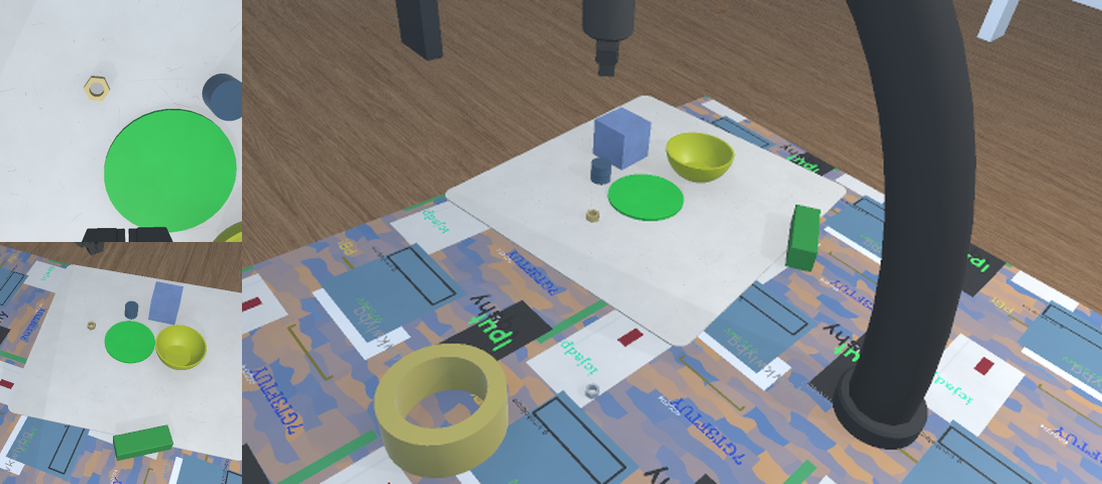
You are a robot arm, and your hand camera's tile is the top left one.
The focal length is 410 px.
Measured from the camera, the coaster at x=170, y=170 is 0.316 m away.
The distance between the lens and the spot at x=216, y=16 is 0.288 m.
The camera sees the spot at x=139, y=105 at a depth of 0.305 m.
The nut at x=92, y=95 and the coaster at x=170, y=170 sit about 0.084 m from each other.
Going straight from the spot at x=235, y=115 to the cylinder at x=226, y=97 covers 0.014 m.
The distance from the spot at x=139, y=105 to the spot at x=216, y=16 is 0.083 m.
